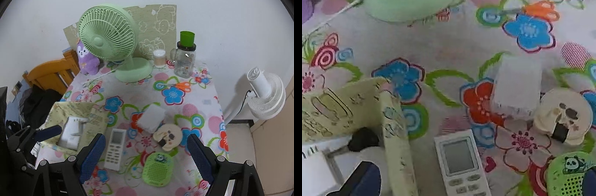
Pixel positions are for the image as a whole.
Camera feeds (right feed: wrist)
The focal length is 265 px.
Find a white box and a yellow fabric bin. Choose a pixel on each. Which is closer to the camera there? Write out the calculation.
White box: at (517, 87), depth ≈ 31.8 cm
Yellow fabric bin: at (395, 161), depth ≈ 19.4 cm
Depths: 19.4 < 31.8
Closer: yellow fabric bin
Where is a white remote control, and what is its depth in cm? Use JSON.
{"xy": [469, 187], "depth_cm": 25.8}
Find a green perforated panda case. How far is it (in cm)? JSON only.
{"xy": [571, 191], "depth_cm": 27.1}
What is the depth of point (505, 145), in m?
0.306
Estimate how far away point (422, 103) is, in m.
0.331
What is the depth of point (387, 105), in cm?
22.1
